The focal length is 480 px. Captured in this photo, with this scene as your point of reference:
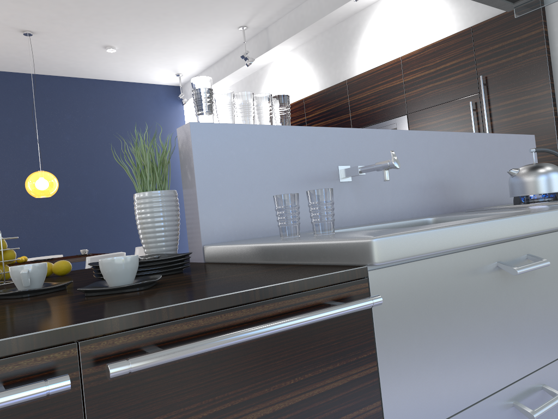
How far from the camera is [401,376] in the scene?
38.6 inches

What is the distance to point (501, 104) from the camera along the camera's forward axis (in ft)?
13.6

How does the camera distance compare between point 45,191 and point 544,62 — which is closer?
point 544,62

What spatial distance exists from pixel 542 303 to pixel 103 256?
14.0ft

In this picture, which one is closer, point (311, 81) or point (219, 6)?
point (219, 6)

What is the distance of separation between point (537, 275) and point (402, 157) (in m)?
0.90

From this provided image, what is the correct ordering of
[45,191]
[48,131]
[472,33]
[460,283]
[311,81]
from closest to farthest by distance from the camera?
[460,283]
[472,33]
[45,191]
[311,81]
[48,131]

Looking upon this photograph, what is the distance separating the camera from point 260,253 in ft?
4.11

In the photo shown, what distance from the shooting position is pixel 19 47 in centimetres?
616

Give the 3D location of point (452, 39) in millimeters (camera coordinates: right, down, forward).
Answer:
(1605, -1569, 4468)

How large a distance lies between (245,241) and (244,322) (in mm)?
602

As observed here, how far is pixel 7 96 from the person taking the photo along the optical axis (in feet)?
22.8

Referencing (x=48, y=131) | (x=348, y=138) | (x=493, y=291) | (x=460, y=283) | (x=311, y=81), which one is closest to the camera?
(x=460, y=283)

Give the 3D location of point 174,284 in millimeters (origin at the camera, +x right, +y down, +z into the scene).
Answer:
(-213, 152, 980)

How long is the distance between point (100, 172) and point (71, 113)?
39.2 inches

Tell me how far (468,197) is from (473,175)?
126 mm

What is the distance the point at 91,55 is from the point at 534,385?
6.83m

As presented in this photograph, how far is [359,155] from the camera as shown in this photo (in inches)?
77.3

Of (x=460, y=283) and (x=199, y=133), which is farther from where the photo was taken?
(x=199, y=133)

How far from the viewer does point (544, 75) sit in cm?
384

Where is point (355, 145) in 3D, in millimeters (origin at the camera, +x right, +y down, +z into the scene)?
(307, -258, 1950)

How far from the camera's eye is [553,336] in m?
1.35

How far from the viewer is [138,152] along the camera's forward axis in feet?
5.27
